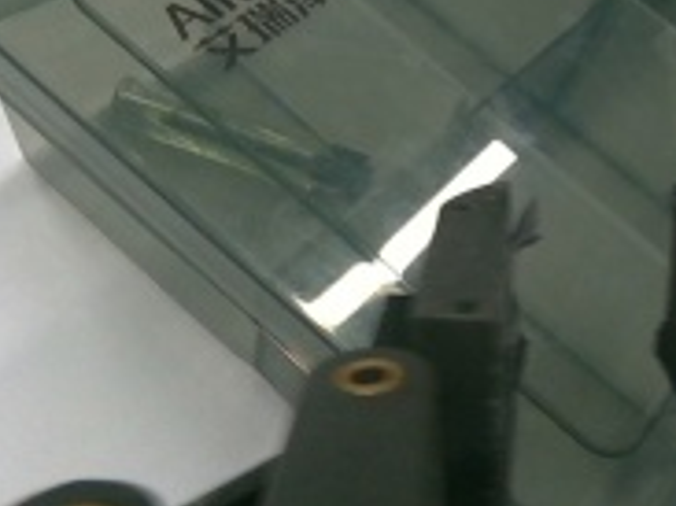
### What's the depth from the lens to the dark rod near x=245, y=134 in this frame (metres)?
The camera is 0.128 metres from the dark rod near x=245, y=134.

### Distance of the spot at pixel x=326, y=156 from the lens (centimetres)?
Close to 12.8 centimetres.

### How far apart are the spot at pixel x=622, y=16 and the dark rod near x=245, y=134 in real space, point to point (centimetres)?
It comes to 8.4 centimetres.

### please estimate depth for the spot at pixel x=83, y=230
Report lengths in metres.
The camera is 0.163 metres from the spot at pixel x=83, y=230.

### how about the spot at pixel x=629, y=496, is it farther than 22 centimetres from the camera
no

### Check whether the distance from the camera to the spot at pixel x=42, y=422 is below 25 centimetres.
yes

